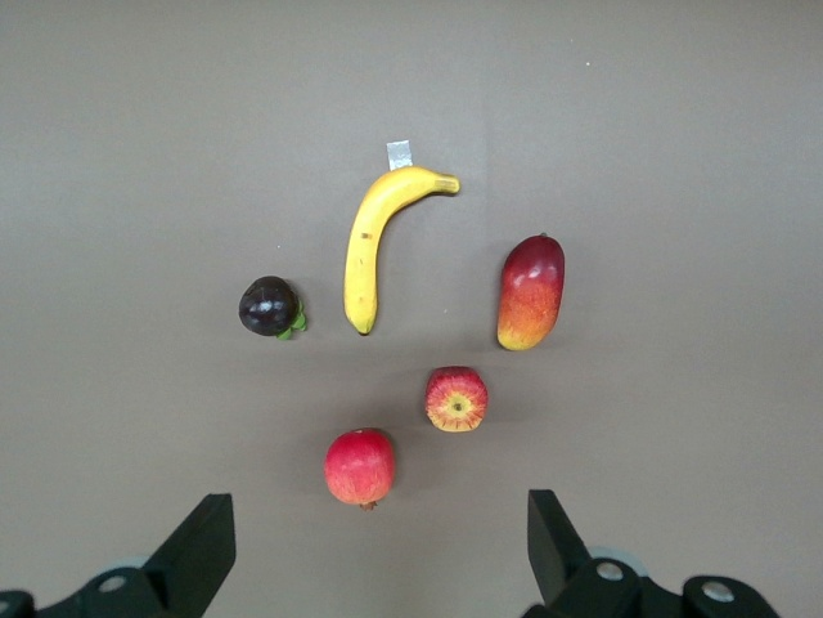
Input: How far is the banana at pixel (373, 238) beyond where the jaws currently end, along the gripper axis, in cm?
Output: The banana at pixel (373, 238) is 35.5 cm ahead.
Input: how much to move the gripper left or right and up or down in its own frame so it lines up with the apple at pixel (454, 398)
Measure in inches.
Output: In the gripper's own frame, pointing the fingers straight at the apple at pixel (454, 398) calls for a shift of 1.9 in right and 2.0 in down.
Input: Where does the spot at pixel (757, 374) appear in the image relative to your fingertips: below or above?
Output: In the image, the spot at pixel (757, 374) is above the fingertips.
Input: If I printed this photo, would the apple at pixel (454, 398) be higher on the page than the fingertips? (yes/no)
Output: Yes.
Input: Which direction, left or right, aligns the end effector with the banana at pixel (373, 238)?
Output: That's left.
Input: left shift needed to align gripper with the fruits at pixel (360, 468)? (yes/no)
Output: Yes
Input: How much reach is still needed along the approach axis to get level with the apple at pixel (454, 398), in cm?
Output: Around 33.4 cm forward.
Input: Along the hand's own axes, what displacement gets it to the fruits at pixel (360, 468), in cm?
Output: Shift 4.7 cm left, 12.5 cm down and 33.7 cm forward.
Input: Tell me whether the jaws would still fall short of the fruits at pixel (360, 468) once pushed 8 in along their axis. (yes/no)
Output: Yes
